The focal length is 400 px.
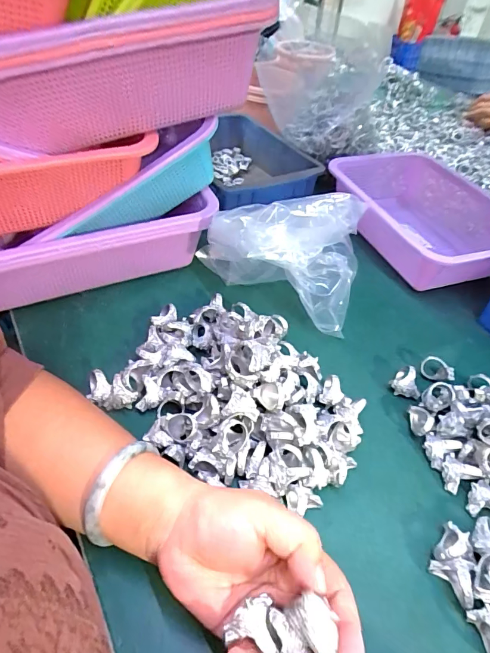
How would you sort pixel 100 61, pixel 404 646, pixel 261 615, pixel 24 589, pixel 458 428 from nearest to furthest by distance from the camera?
pixel 24 589, pixel 261 615, pixel 404 646, pixel 100 61, pixel 458 428

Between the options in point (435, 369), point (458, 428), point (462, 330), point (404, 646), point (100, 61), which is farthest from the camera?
point (462, 330)

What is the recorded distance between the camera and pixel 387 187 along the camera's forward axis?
0.665 metres

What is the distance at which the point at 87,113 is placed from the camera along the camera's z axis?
327 millimetres

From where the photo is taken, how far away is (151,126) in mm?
365

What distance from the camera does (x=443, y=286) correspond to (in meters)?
0.525

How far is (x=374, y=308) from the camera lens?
48.7 centimetres

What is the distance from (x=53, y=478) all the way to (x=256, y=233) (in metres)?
0.264

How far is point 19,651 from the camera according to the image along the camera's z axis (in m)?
0.148

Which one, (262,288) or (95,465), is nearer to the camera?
(95,465)

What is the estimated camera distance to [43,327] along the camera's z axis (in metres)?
0.417

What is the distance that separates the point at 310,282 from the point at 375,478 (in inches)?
7.62

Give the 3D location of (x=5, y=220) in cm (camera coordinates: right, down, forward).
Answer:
(-21.4, -9.5, 35.6)

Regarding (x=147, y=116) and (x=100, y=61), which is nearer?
(x=100, y=61)

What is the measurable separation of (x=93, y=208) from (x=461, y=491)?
0.421 m

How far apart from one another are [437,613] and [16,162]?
453 millimetres

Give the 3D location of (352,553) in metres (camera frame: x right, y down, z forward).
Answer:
(0.079, 0.167, 0.292)

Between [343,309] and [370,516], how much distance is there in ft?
0.692

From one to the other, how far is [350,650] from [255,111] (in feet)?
2.591

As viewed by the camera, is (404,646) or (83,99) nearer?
(404,646)

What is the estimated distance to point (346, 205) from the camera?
44.1 cm

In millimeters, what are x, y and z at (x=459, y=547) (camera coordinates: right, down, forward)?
(153, 157, 283)

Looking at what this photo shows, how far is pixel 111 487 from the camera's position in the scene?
247 mm
